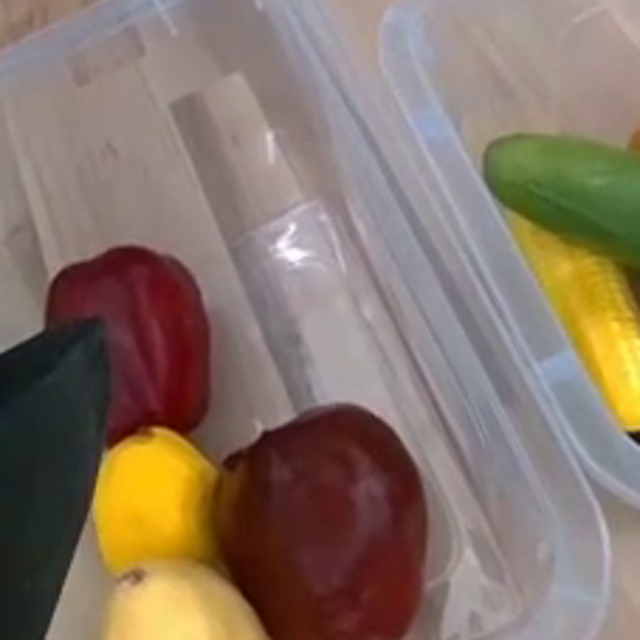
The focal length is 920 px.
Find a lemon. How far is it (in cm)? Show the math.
Pixel: (153, 489)
Edges: (155, 429), (155, 559)
Size in pixels = 559 - 429 = 130 px
True size ≈ 4.8 cm
Distance = focal length × true size / size in pixels = 920 × 4.8 / 130 = 34.0 cm
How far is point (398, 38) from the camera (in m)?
0.293
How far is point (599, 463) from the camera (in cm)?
21.7
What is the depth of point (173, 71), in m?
0.503
